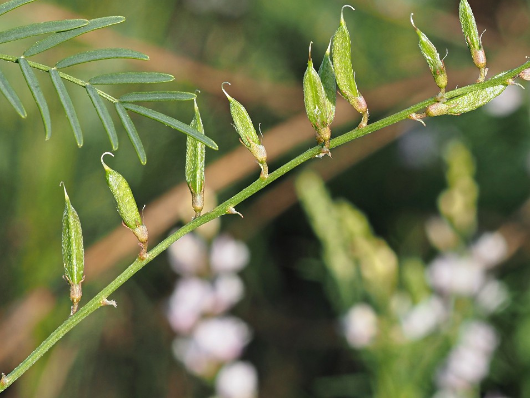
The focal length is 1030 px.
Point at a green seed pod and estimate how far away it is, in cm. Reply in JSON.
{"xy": [72, 251], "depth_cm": 12.3}
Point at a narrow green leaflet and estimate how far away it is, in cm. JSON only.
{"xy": [30, 31], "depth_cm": 12.3}
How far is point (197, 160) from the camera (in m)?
0.125
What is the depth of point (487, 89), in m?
0.120
